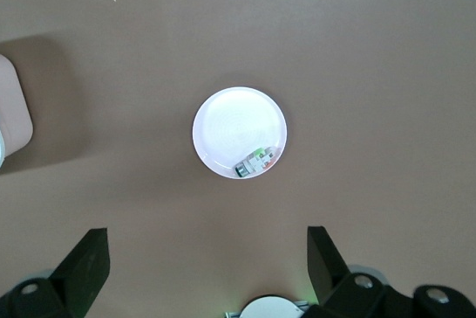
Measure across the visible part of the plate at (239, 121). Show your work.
Physical size ~ 18.3 cm
Edge pixels: (193, 132), (286, 132)
Size in the image = 286 - 193 = 93 px
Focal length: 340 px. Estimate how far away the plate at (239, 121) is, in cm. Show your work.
Distance from the camera = focal length * physical size / size in the image = 340 * 18.3 / 93 = 66.9 cm
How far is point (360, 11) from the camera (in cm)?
63.4
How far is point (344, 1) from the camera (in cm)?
63.1
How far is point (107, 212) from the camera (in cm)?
71.2
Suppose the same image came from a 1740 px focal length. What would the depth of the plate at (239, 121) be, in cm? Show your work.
Distance from the camera = focal length * physical size / size in the image = 1740 * 18.3 / 93 = 342.4 cm
